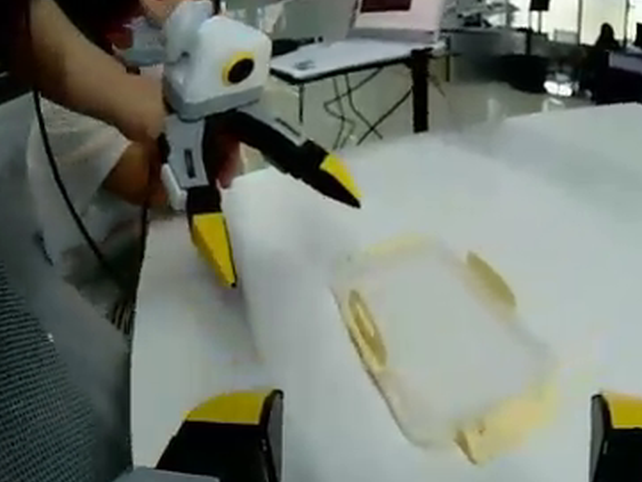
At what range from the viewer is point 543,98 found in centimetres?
370.2

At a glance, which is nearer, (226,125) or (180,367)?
(180,367)

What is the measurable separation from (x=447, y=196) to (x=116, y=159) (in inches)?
15.64

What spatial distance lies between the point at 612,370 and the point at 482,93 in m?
4.631

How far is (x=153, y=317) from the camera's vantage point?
1.043ft

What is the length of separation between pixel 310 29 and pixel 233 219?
535.0 centimetres

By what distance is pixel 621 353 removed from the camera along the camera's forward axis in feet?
0.619

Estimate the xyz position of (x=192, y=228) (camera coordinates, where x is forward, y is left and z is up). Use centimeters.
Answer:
(24.4, 8.7, 0.8)

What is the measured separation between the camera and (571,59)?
3537mm

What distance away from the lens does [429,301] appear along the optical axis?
0.906 ft

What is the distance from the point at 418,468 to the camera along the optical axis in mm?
171

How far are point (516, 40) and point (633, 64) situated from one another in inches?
67.78

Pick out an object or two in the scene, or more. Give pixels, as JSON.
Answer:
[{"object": "clear rectangular plastic food container", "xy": [438, 337]}]

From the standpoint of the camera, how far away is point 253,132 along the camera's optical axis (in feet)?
0.978

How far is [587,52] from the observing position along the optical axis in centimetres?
335.5

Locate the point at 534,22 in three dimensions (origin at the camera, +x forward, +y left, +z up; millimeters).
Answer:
(3938, -2739, 3080)

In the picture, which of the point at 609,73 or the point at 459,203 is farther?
the point at 609,73

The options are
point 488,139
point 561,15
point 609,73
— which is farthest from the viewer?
point 561,15
